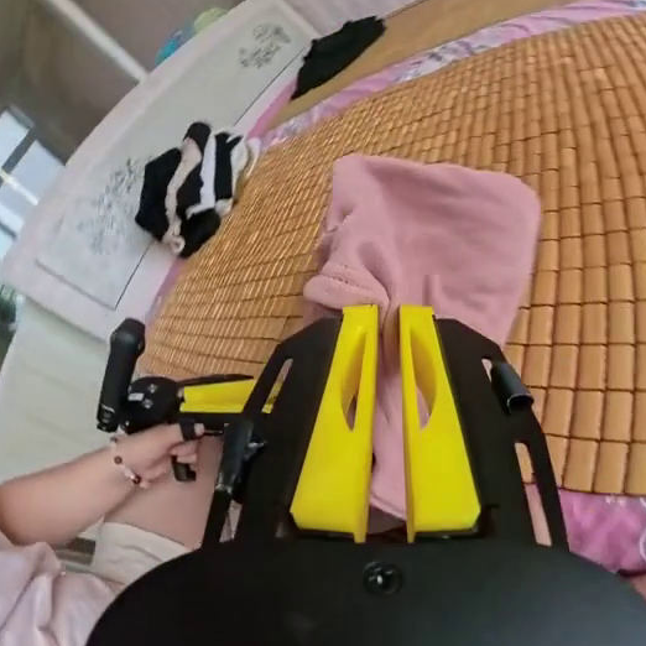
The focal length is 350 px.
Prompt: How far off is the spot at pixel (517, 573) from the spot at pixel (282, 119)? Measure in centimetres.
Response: 157.9 centimeters

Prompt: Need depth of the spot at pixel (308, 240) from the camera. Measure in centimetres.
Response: 65.8 centimeters

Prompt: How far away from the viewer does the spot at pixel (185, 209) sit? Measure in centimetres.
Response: 105.0 centimeters

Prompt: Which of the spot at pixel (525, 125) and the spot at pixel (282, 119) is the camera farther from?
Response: The spot at pixel (282, 119)

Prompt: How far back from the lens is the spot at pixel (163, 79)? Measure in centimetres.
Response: 118.9 centimeters

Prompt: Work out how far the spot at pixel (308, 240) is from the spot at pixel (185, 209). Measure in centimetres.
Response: 60.9 centimeters

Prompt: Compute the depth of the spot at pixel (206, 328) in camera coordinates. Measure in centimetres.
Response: 78.5 centimeters

